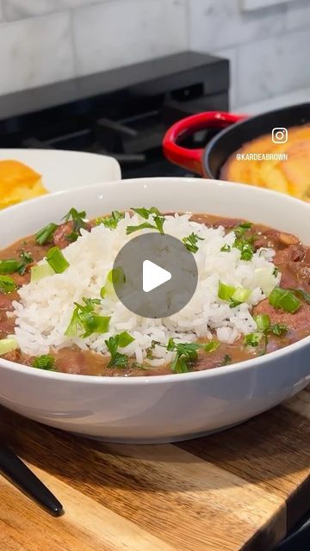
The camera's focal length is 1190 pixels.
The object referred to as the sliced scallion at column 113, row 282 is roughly 20 millimeters long.
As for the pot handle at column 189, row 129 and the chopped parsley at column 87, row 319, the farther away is the pot handle.
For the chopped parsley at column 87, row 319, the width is 26 millimeters.
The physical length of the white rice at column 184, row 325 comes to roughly 147 millimeters.
